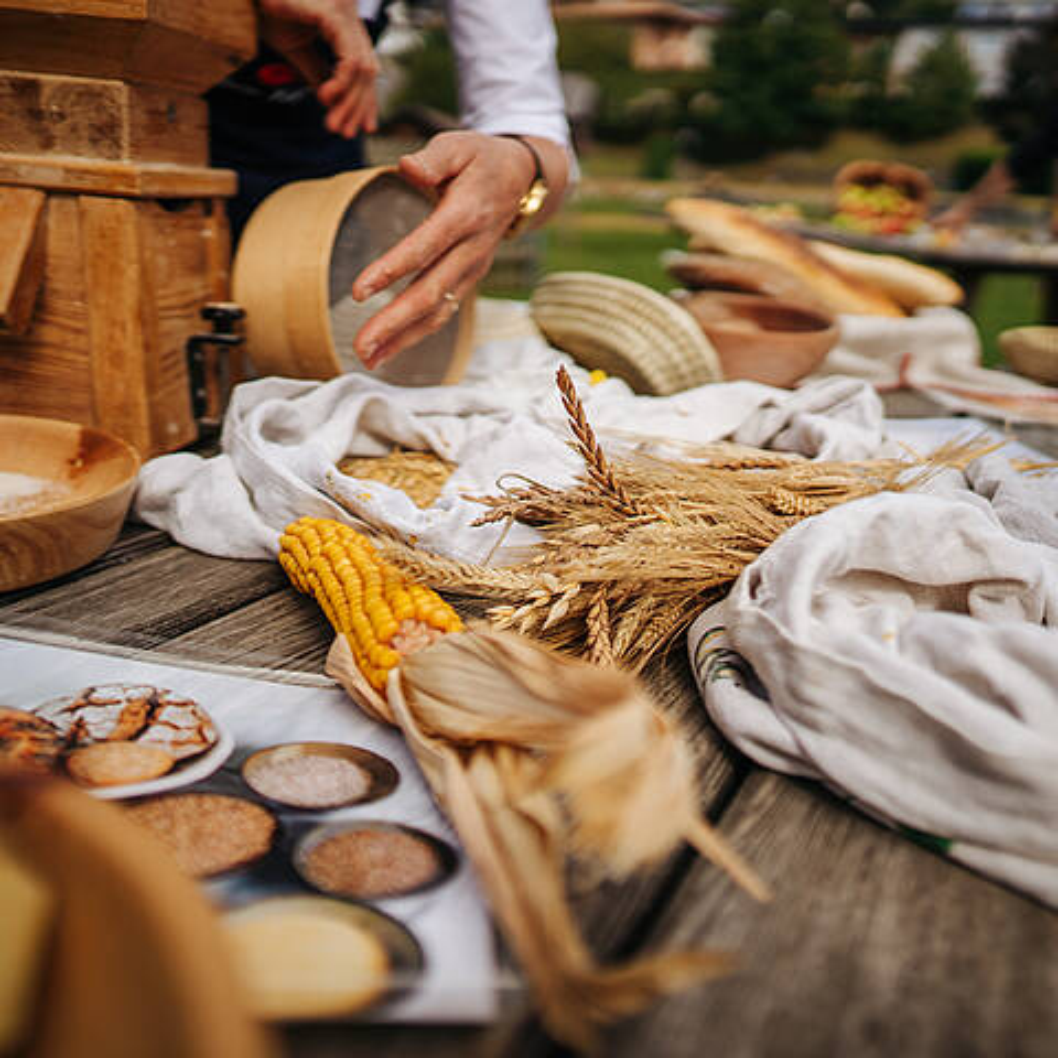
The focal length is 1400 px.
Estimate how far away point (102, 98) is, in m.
1.036
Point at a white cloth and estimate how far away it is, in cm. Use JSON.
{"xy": [466, 435], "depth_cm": 110.2}
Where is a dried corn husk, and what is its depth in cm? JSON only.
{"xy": [552, 801], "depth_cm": 67.9}
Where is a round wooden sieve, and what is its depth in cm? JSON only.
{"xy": [322, 276], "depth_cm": 112.3}
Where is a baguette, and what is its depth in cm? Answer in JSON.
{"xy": [776, 252], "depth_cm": 174.1}
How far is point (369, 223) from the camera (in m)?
1.217
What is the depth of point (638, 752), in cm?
63.5
